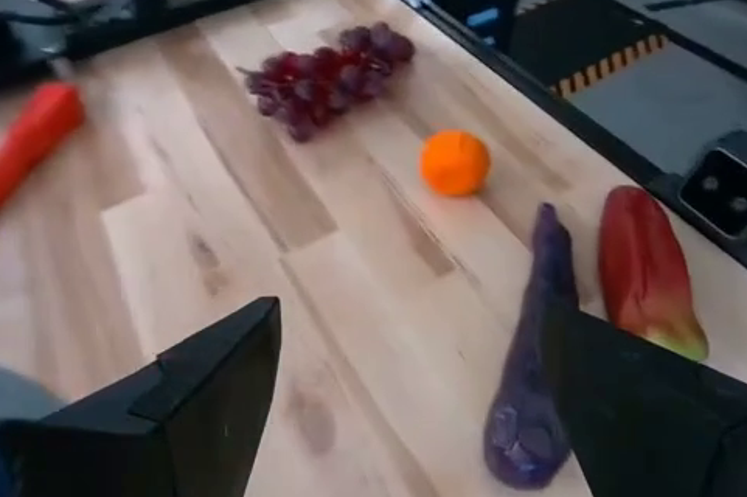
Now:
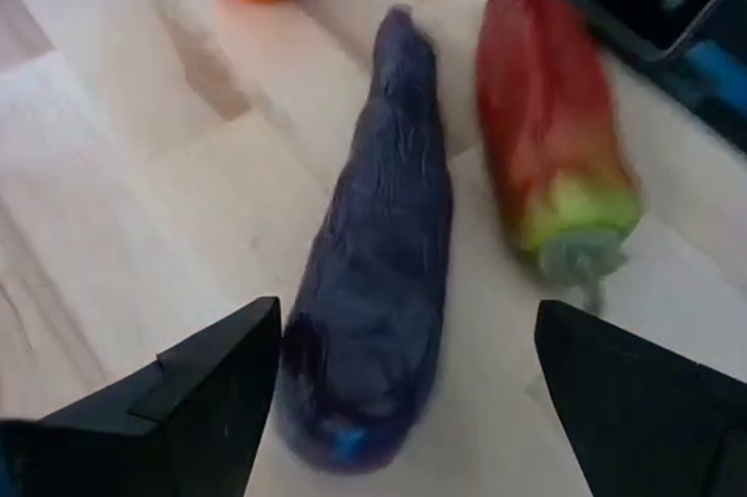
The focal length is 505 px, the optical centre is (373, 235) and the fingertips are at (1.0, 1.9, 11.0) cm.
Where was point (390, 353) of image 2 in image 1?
[551, 425]
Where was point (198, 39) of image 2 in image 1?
[418, 222]
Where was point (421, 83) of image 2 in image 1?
[563, 264]
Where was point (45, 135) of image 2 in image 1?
[340, 283]
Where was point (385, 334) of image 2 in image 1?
[551, 416]
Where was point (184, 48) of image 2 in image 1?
[410, 228]
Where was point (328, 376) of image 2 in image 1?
[524, 433]
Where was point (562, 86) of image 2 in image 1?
[655, 268]
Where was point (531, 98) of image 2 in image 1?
[634, 275]
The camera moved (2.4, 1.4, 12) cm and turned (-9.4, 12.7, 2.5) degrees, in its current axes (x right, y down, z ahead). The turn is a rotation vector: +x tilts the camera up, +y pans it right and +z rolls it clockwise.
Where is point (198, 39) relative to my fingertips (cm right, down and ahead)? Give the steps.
Match in image 1: (418, 222)
Lens distortion: small
Corrected for the turn = (418, 222) rotated by (9.4, -12.7, -2.5) degrees = (303, 138)
Parallax in x = 303 - 198 = 105 px
Pixels from centre = 303 - 373 = -70 px
Depth = (focal length * move right - pixels from centre * move ahead) / parallax = (505 * 2.4 - (-70) * 12) / 105 = (1212 - (-840)) / 105 = 2052 / 105 = 19.5 cm
Right of the camera = (x - centre x) * depth / focal length = (198 - 373) * 19.5 / 505 = -6.8 cm
Down from the camera = (y - centre y) * depth / focal length = (39 - 235) * 19.5 / 505 = -7.6 cm
From the fingertips = (right, down, depth) - fingertips = (-6.8, -7.6, 19.5) - (1.0, 1.9, 11.0) = (-7.8, -9.5, 8.5) cm
Is that point where the fingertips would close? no
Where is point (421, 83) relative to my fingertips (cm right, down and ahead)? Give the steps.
Match in image 1: (563, 264)
Lens distortion: small
Corrected for the turn = (563, 264) rotated by (9.4, -12.7, -2.5) degrees = (443, 176)
Parallax in y = 176 - 83 = 93 px
Pixels from centre = 176 - 235 = -59 px
Depth = (focal length * move down - pixels from centre * move ahead) / parallax = (505 * 1.4 - (-59) * 12) / 93 = (707 - (-708)) / 93 = 1415 / 93 = 15.2 cm
Right of the camera = (x - centre x) * depth / focal length = (421 - 373) * 15.2 / 505 = 1.4 cm
Down from the camera = (y - centre y) * depth / focal length = (83 - 235) * 15.2 / 505 = -4.6 cm
From the fingertips = (right, down, depth) - fingertips = (1.4, -4.6, 15.2) - (1.0, 1.9, 11.0) = (0.4, -6.5, 4.2) cm
Is that point where the fingertips would close? no
